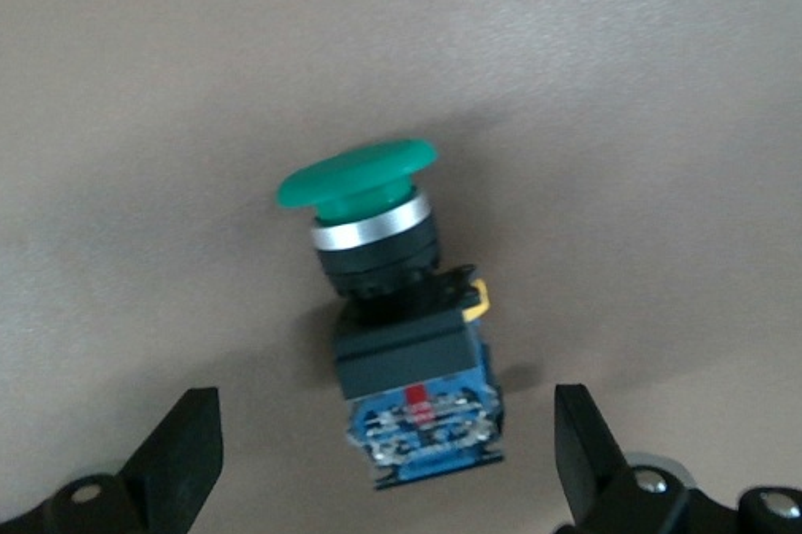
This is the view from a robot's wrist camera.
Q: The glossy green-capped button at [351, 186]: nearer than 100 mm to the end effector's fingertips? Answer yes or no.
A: Yes
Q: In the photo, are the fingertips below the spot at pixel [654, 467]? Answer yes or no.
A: No
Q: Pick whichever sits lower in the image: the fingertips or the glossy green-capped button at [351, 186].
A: The fingertips
